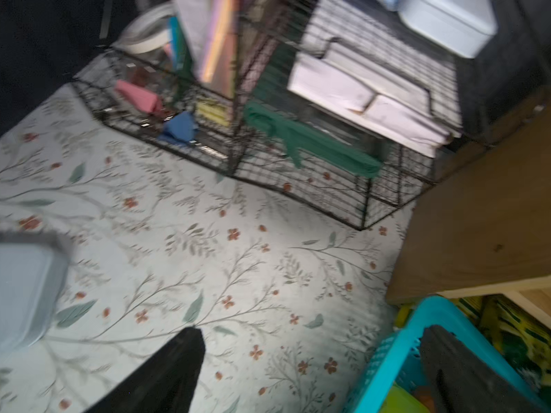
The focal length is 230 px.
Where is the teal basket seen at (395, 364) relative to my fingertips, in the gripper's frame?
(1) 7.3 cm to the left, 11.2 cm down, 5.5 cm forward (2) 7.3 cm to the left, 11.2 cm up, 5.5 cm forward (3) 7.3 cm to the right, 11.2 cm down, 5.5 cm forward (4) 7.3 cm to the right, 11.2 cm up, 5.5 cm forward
(3) 7.3 cm to the right, 11.2 cm down, 5.5 cm forward
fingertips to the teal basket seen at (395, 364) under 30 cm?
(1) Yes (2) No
(1) Yes
